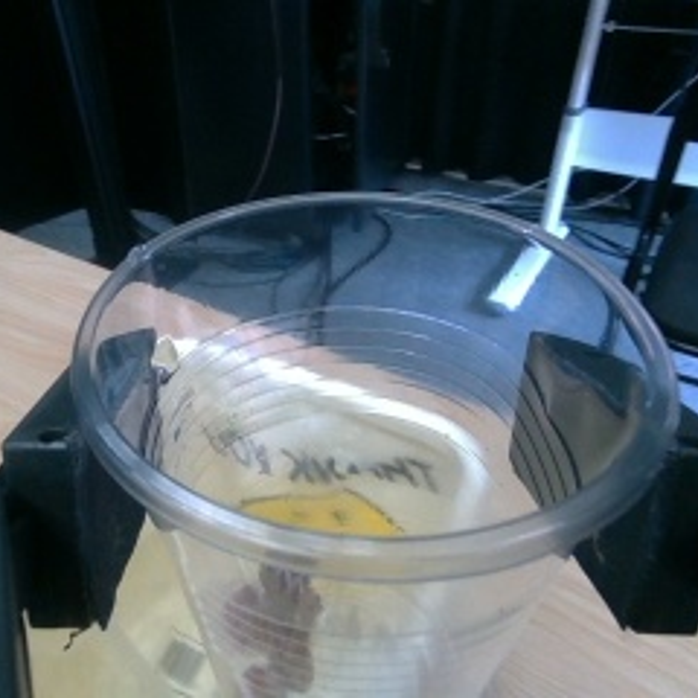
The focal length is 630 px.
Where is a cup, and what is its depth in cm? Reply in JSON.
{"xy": [312, 341], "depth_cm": 15.4}
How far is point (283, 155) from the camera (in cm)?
153.7
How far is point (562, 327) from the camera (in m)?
0.104
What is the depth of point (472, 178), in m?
2.085
